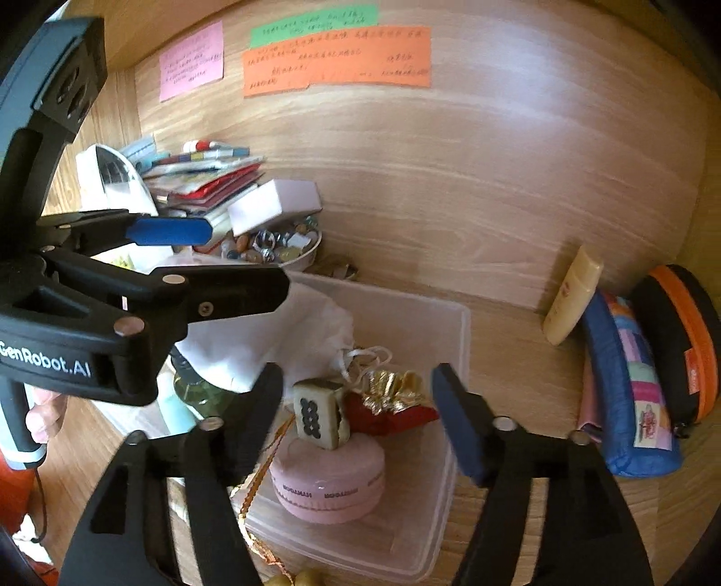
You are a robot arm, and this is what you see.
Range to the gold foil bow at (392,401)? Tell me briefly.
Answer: That's 138 millimeters.
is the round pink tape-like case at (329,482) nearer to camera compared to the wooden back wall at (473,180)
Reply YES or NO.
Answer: YES.
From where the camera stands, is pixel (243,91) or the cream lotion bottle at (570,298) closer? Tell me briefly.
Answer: That would be the cream lotion bottle at (570,298).
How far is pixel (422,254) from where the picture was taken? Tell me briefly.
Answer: Somewhere near 293 millimeters.
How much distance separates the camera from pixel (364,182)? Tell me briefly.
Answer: Roughly 267 millimeters.
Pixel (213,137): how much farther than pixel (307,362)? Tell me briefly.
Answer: 148 millimeters behind.
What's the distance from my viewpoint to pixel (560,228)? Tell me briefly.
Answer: Approximately 212 millimeters.
